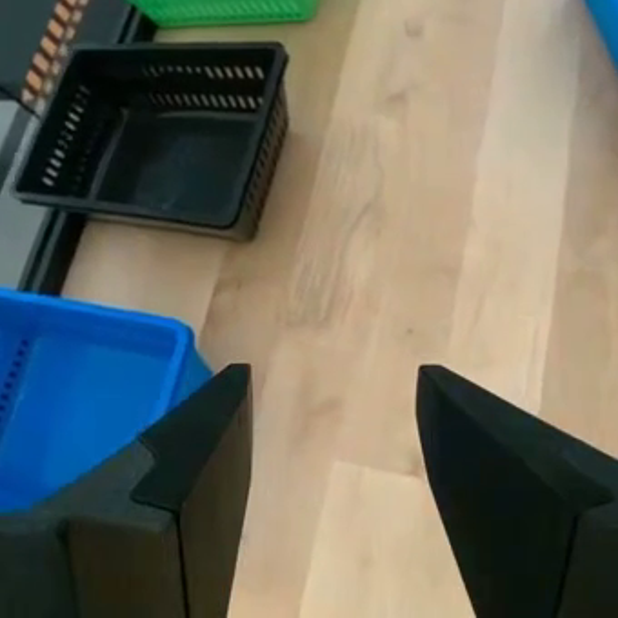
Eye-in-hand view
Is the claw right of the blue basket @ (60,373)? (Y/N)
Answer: Y.
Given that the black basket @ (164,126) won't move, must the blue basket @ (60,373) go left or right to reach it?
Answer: Right.
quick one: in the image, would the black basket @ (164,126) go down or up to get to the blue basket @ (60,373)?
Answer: Down.
